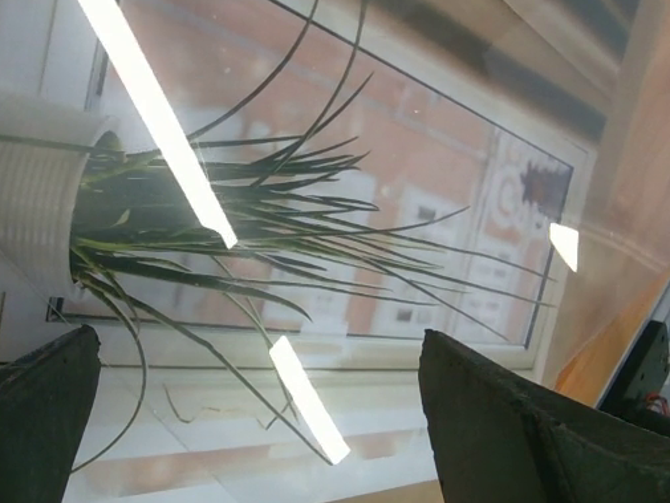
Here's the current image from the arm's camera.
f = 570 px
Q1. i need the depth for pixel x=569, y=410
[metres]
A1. 0.098 metres

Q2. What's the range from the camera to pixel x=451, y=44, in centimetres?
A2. 23.1 centimetres

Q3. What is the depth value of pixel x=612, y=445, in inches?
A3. 3.3 inches

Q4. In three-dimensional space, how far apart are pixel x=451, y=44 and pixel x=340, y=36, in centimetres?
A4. 6.1 centimetres

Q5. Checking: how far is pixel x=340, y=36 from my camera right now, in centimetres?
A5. 18.9 centimetres

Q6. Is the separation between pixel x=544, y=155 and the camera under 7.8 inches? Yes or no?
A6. no

